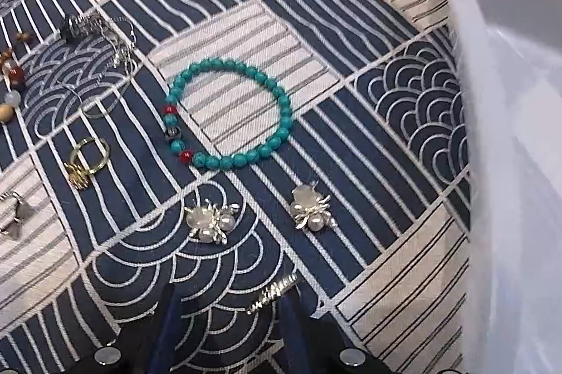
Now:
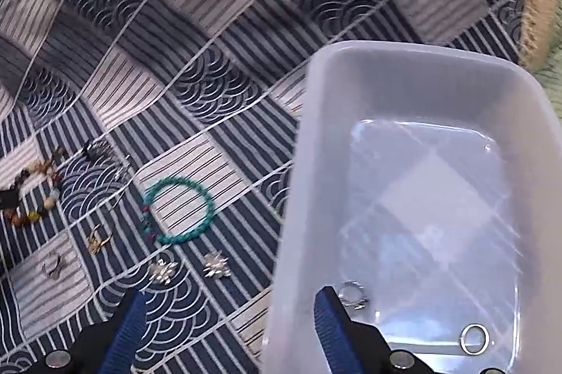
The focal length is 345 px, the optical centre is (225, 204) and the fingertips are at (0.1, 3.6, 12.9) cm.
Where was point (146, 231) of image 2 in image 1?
[173, 147]
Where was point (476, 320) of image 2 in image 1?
out of view
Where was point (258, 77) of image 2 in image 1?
out of view
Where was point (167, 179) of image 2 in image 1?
[205, 63]
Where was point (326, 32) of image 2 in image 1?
out of view
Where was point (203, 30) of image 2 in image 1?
out of view
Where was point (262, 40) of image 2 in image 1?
out of view
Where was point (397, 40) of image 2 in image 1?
out of view
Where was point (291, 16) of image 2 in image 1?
out of view
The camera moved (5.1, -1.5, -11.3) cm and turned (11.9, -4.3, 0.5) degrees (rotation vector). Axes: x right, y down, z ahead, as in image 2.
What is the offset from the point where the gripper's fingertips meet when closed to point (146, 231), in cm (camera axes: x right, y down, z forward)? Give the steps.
Match in image 1: (173, 147)
Lens distortion: small
Corrected for the turn = (173, 147) rotated by (-11.9, 4.3, -0.5) degrees = (200, 220)
Disparity in x = 200 - 146 = 54 px
Pixels from centre = 200 - 225 = -25 px
Depth = (focal length × move right - pixels from centre × move ahead) / disparity = (345 × 5.1 - (-25) × (-11.3)) / 54 = (1759.5 - 282.5) / 54 = 1477 / 54 = 27.4 cm
Right of the camera ≈ -6.5 cm
Down from the camera ≈ 2.2 cm
Offset = (right, down, depth) - fingertips = (-6.5, 2.2, 27.4) - (0.1, 3.6, 12.9) = (-6.6, -1.4, 14.5) cm
Would the fingertips close on that exact spot? no
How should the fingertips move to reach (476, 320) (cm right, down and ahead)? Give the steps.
Match in image 1: out of view, so can't triangulate
Estimated depth ≈ 18.6 cm
Right of the camera ≈ 17.8 cm
Down from the camera ≈ 8.3 cm
Offset = (right, down, depth) - fingertips = (17.8, 8.3, 18.6) - (0.1, 3.6, 12.9) = (17.7, 4.7, 5.7) cm
Would the fingertips close on that exact spot? no
